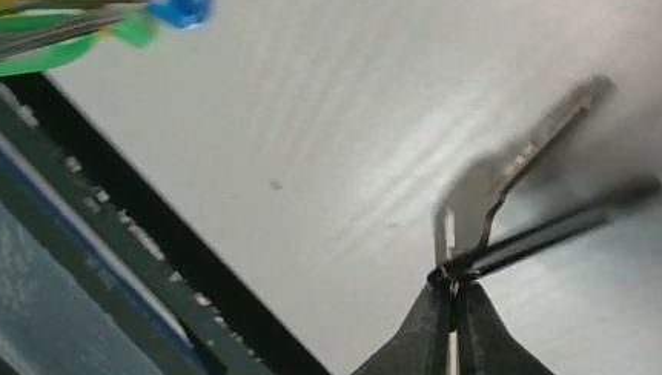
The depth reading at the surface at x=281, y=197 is 214 mm.
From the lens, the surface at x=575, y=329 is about 153 mm away.
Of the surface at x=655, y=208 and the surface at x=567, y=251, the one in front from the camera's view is the surface at x=655, y=208.
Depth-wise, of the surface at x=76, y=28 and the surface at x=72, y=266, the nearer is the surface at x=76, y=28.
